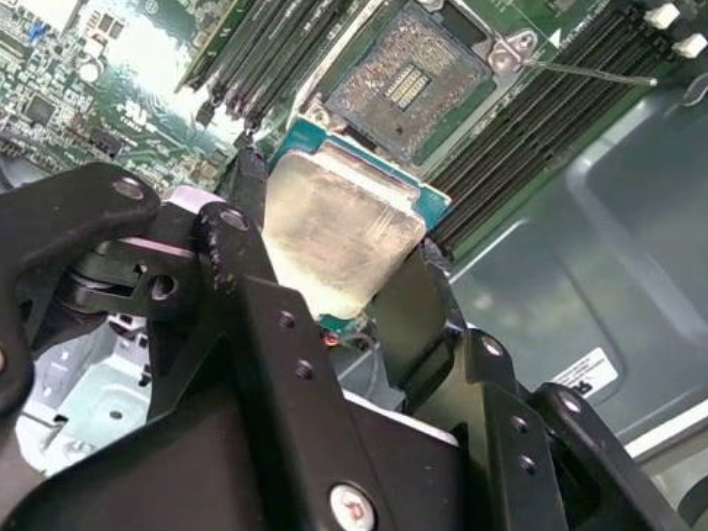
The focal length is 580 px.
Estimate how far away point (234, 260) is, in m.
0.099
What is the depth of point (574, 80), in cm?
26.1
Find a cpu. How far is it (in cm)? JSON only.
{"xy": [333, 229], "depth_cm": 14.6}
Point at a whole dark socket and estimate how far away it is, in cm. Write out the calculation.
Location: (412, 75)
Edges: (365, 134), (451, 35)
Size in the image = √((451 - 365)² + (134 - 35)²) = 131 px
Real size ≈ 5.7 cm
Depth = focal length × real size / size in the image = 580 × 5.7 / 131 = 25.2 cm
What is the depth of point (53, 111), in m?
0.276
